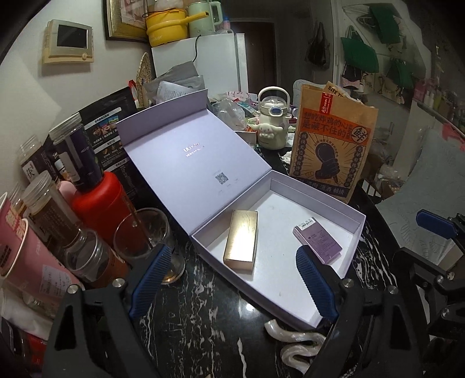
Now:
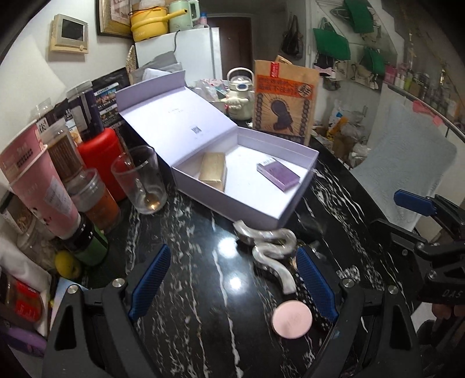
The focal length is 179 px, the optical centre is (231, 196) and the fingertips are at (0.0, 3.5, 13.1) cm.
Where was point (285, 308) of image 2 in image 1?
out of view
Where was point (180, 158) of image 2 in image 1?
[200, 222]
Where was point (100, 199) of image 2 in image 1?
[107, 268]
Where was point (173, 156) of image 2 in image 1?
[192, 219]
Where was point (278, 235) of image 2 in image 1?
[311, 338]
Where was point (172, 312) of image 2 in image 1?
out of view
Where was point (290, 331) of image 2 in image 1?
out of view
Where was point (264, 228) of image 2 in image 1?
[297, 329]
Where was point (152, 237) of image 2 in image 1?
[168, 315]
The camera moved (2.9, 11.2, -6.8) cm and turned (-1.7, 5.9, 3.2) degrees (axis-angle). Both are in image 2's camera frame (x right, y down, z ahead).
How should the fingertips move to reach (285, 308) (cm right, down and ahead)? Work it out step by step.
Match in image 1: out of view, so can't triangulate
Estimated depth ≈ 17.8 cm
Right of the camera ≈ 6.4 cm
Down from the camera ≈ 13.5 cm
From the fingertips = (right, down, depth) - fingertips = (6.4, 13.5, 17.8) - (0.0, 3.5, 13.1) = (6.4, 10.0, 4.7) cm
Between the fingers? no
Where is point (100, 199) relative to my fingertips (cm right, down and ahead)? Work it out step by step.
Match in image 1: (107, 268)
Lens distortion: too large to triangulate
Estimated depth ≈ 25.7 cm
Right of the camera ≈ -23.4 cm
Down from the camera ≈ 0.4 cm
From the fingertips = (right, down, depth) - fingertips = (-23.4, 0.4, 25.7) - (0.0, 3.5, 13.1) = (-23.4, -3.1, 12.6) cm
Between the fingers? no
